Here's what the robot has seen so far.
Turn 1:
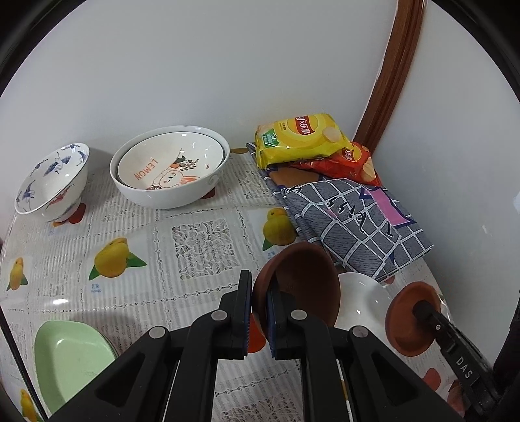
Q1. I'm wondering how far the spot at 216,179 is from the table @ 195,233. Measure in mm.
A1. Just about 81mm.

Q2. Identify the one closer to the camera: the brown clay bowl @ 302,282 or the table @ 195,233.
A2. That would be the brown clay bowl.

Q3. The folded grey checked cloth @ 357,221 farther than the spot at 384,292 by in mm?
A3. My estimate is 107mm.

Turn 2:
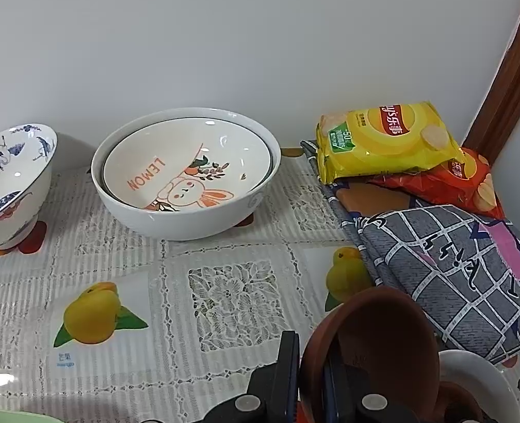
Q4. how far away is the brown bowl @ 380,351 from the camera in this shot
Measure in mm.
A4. Looks like 122mm.

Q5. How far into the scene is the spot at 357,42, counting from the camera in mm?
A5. 379mm, roughly.

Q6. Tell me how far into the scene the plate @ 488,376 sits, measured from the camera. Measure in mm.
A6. 176mm from the camera.

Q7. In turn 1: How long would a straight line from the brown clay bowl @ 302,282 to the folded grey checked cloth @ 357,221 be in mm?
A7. Just about 221mm.

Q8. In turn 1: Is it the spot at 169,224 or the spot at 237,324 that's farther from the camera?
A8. I'd go with the spot at 169,224.

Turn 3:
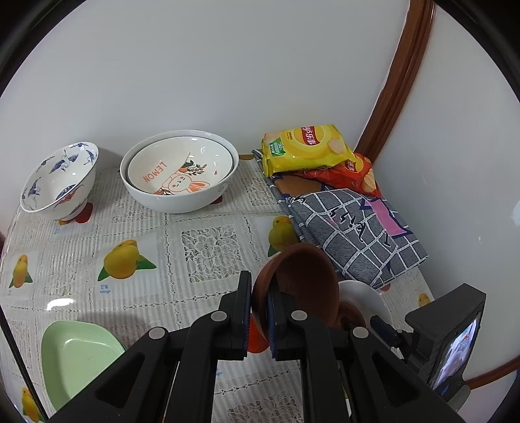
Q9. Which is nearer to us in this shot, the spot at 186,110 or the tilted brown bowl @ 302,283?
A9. The tilted brown bowl @ 302,283 is nearer.

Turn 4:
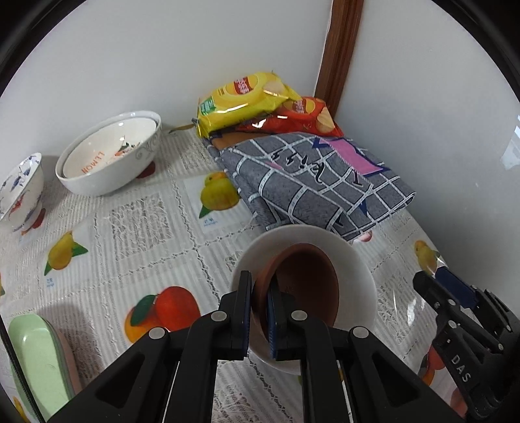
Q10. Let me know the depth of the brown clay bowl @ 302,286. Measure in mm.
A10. The brown clay bowl @ 302,286 sits about 133mm away.

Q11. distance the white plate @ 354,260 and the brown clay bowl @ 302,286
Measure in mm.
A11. About 64mm apart.

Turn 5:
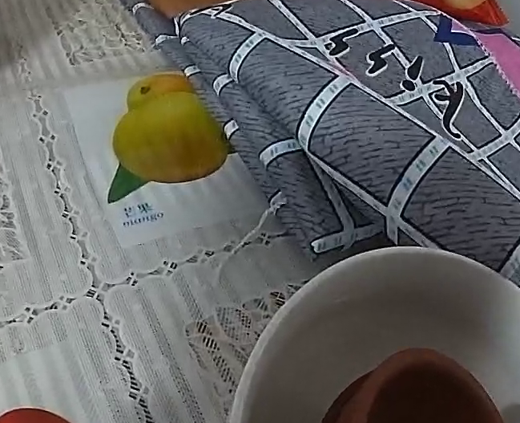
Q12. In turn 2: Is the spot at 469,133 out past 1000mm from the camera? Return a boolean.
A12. False

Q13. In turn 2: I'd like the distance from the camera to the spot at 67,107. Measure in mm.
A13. I'd say 340mm.

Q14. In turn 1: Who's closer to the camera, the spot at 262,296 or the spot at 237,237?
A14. The spot at 262,296, by the look of it.

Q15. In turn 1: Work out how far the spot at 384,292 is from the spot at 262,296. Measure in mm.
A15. Around 185mm, point to point.

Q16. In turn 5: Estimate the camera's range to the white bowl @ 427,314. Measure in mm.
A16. I'd estimate 141mm.

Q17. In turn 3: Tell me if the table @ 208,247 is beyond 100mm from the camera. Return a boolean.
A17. True

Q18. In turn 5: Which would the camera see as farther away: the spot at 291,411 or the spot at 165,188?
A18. My answer is the spot at 165,188.

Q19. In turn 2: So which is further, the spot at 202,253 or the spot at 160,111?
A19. The spot at 160,111 is the more distant one.

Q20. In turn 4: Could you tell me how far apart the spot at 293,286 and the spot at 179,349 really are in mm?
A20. That's roughly 93mm.

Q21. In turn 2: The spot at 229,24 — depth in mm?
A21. Roughly 334mm from the viewpoint.

